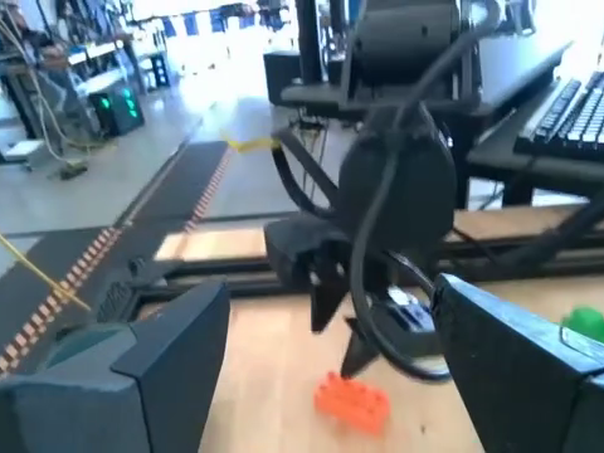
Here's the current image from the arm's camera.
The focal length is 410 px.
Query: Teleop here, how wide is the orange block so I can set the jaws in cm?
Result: 3.6
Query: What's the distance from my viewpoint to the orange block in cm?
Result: 37.1
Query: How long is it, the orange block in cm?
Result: 6.9
